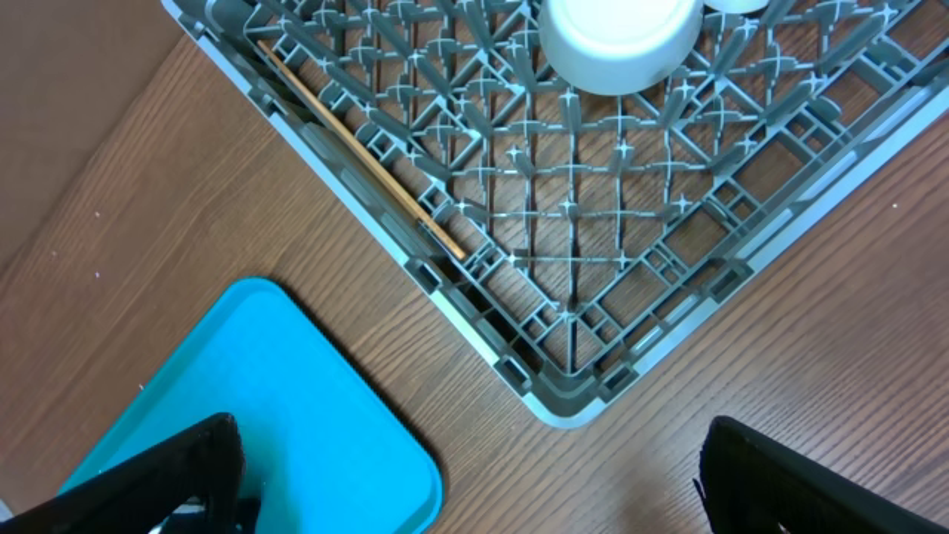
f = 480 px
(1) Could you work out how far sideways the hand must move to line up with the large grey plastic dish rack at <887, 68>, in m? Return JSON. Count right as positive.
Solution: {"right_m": 0.298}
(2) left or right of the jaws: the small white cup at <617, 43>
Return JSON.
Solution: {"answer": "right"}
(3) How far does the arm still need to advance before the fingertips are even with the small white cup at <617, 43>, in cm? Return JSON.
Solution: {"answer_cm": 27.6}
